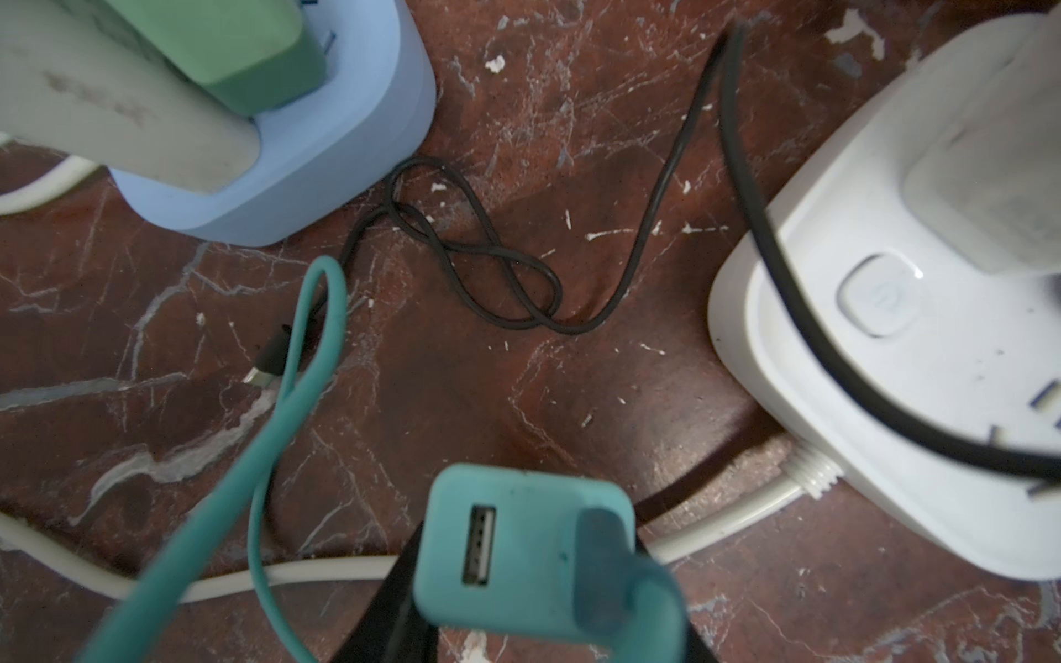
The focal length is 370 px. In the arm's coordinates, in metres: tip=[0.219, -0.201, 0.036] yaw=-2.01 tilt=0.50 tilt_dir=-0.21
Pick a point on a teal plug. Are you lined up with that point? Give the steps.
Teal plug: at (528, 562)
Going straight down, the gripper lands at: (525, 544)
Error right in the image ≈ 0.003 m
Error up in the image ≈ 0.012 m (measured parallel to the ground, though from here the point appears below the landing spot)
Image right, in the arm's axes = (cos(yaw), sin(yaw)) = (cos(-2.01), sin(-2.01)) = (-0.425, -0.905)
Image up, in the arm's axes = (-sin(yaw), cos(yaw)) = (0.905, -0.425)
Move = error right * image right + error up * image up = 0.003 * (-0.425, -0.905) + 0.012 * (0.905, -0.425) = (0.010, -0.008) m
New position = tip + move = (0.219, -0.201) + (0.010, -0.008) = (0.229, -0.209) m
Distance to move = sqrt(0.010^2 + (-0.008)^2) = 0.013 m
Lined up (within 0.02 m)? 0.013 < 0.02, so yes
